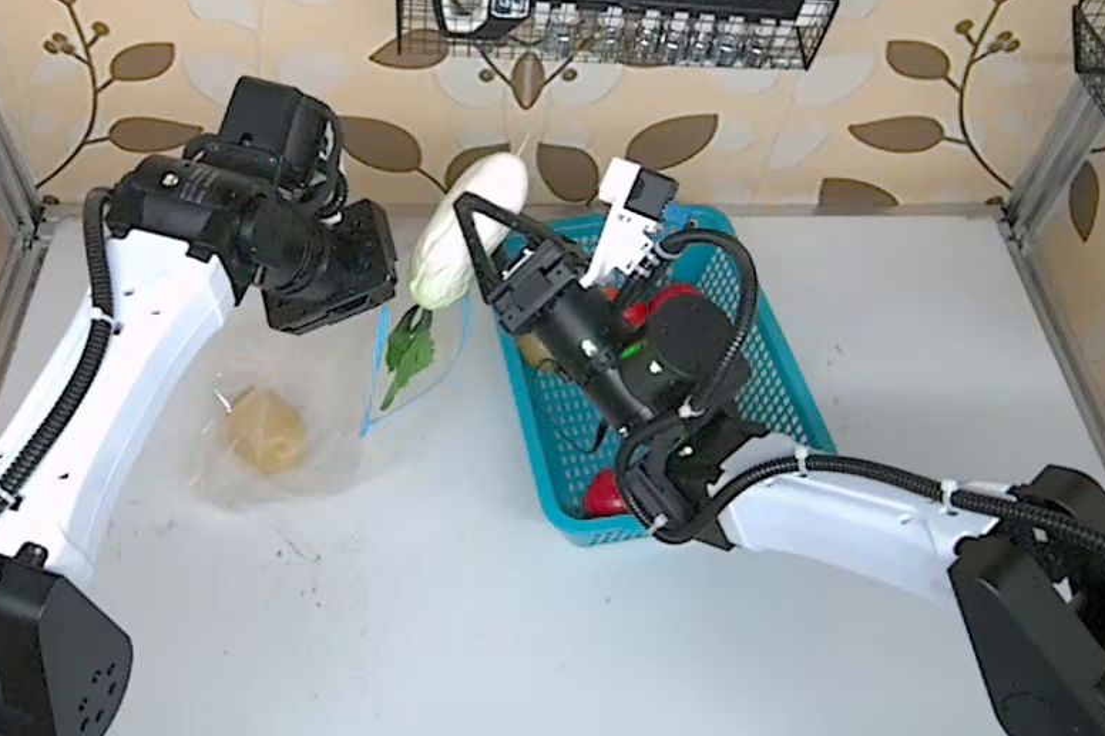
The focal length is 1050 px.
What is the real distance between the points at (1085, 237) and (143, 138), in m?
1.060
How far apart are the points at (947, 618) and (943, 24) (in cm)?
76.3
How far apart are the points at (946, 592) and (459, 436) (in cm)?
58.7
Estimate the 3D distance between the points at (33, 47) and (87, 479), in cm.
76.5
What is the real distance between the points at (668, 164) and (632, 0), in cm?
37.8
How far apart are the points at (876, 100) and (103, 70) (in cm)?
83.3
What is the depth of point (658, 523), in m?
0.675
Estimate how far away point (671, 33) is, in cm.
89.0
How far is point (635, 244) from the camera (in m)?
0.715
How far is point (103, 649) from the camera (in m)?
0.498
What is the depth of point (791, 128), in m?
1.176
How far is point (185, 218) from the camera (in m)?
0.555
